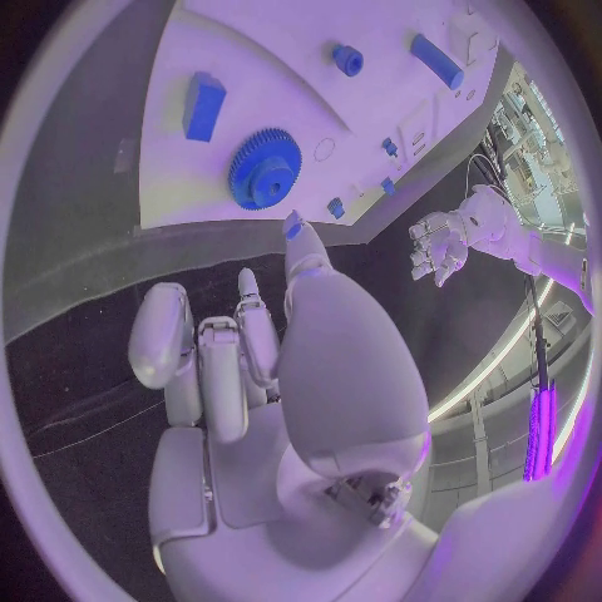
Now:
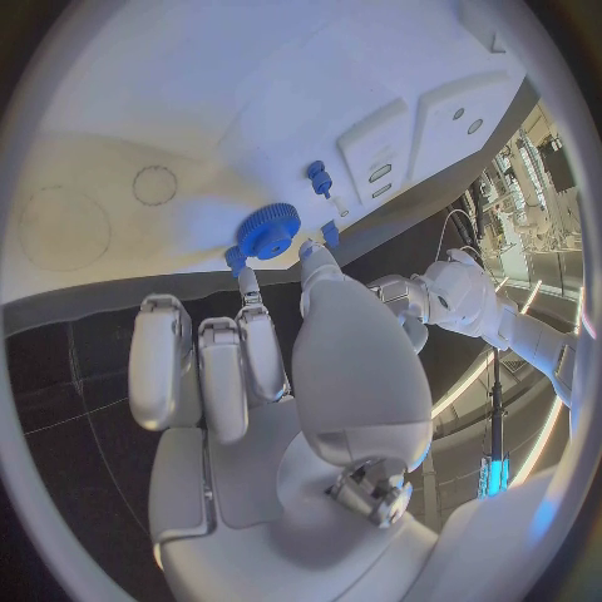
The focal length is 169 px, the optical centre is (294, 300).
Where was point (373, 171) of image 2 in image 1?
[414, 138]
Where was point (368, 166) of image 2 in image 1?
[412, 135]
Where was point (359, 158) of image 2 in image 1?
[408, 132]
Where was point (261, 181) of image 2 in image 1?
[363, 150]
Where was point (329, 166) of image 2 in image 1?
[393, 139]
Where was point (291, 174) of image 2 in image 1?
[375, 146]
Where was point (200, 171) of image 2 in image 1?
[343, 142]
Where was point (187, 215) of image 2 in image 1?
[326, 168]
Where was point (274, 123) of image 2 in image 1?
[376, 121]
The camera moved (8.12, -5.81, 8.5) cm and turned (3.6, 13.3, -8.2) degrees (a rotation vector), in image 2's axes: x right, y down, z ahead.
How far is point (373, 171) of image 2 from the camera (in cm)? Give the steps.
Same point in image 1: (414, 138)
Lens distortion: too large to triangulate
Estimated depth ≈ 12.0 cm
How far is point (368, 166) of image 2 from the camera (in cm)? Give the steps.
Same point in image 1: (412, 135)
Lens distortion: too large to triangulate
Estimated depth ≈ 11.2 cm
